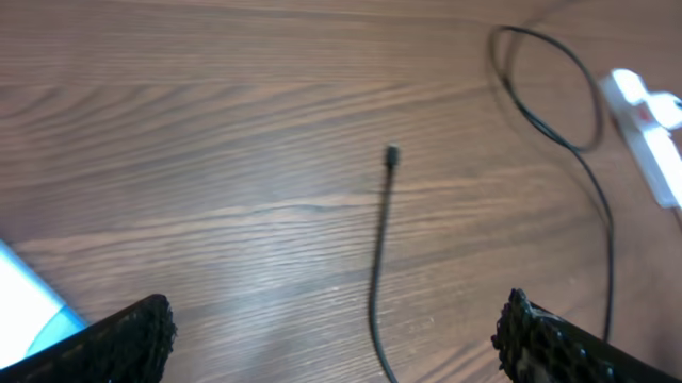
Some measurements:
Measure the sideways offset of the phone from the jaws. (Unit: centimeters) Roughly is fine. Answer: 19 cm to the left.
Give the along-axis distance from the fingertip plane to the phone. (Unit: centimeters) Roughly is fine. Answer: Approx. 9 cm.
